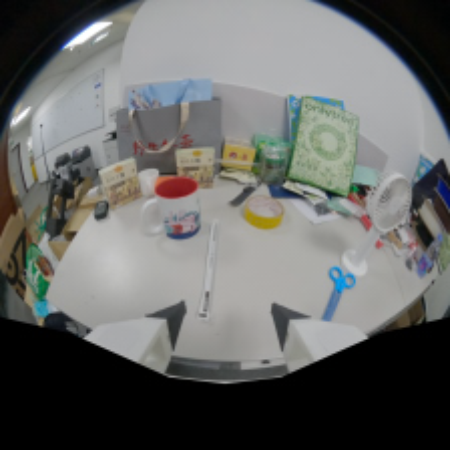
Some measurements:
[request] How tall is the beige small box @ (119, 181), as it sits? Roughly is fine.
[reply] 0.11 metres
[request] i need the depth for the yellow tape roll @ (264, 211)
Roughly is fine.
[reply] 0.40 metres
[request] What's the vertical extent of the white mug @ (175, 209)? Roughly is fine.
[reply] 0.09 metres
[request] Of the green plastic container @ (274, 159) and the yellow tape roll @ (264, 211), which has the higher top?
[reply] The green plastic container
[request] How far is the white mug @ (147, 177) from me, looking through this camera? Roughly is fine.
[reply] 0.40 metres
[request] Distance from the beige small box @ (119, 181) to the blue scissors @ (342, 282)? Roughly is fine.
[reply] 0.53 metres
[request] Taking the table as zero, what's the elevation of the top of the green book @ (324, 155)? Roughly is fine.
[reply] 0.27 metres
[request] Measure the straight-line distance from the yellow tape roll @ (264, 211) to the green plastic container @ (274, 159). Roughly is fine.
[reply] 0.17 metres
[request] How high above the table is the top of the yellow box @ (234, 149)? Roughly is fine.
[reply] 0.11 metres
